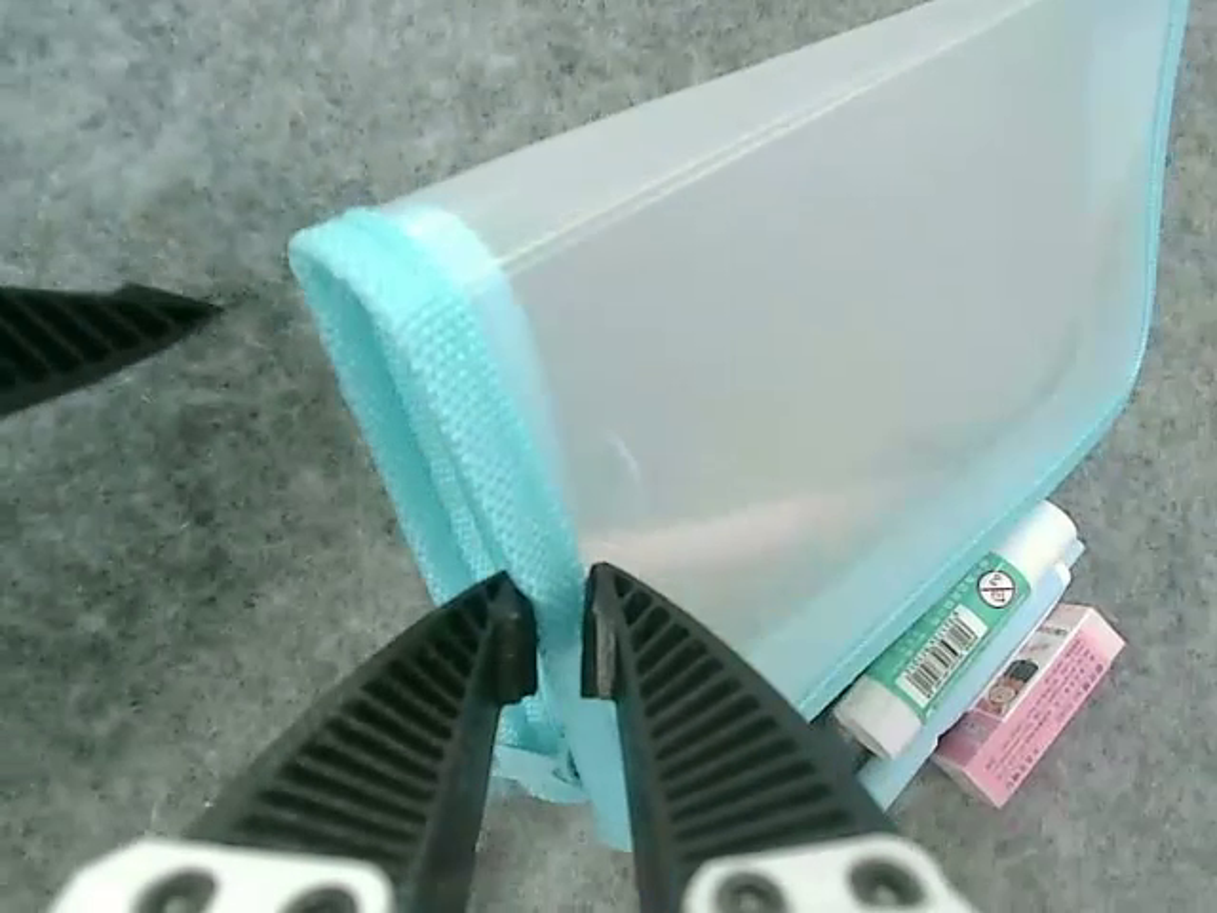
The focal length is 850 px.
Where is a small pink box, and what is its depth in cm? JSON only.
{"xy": [1037, 699], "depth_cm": 23.2}
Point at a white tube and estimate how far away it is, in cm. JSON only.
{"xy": [953, 638], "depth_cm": 22.8}
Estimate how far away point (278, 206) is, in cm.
20.8
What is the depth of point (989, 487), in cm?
22.3
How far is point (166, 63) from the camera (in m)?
0.204
